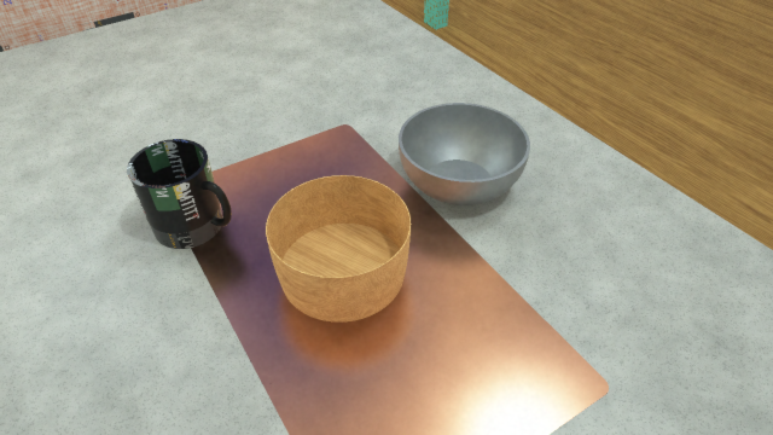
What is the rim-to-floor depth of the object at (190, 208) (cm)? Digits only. 9.4
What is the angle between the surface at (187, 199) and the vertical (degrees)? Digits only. 1
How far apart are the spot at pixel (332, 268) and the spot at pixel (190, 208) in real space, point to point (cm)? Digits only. 17.9
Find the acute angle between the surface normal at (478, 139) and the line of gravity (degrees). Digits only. 56
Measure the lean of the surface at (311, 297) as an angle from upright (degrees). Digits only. 4
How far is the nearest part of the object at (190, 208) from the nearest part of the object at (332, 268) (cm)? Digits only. 6.4
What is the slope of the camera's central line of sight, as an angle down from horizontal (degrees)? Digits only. 44
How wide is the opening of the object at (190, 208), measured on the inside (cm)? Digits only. 8.1
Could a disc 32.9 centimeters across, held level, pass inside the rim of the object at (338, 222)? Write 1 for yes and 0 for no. 0
